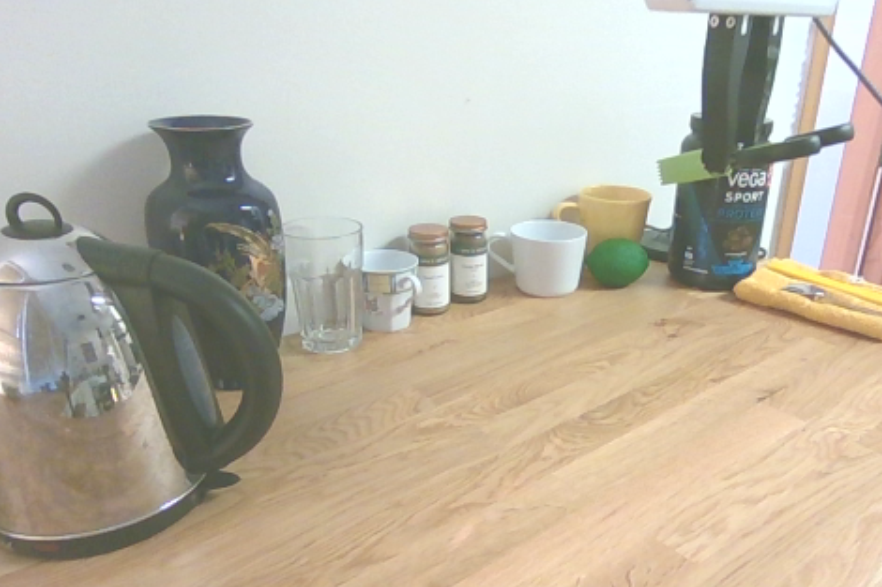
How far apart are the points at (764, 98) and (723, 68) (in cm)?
5.2
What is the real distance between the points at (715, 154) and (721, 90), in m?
0.045
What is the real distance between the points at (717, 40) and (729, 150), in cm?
7.3
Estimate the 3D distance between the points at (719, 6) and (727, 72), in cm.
5.6
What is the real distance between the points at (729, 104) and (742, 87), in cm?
1.4
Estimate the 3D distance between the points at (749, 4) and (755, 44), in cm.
4.8
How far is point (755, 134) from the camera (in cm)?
52.5
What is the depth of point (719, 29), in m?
0.470
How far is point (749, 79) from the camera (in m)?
0.510
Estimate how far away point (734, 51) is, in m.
0.473
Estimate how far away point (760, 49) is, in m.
0.498
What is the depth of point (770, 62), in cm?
50.8
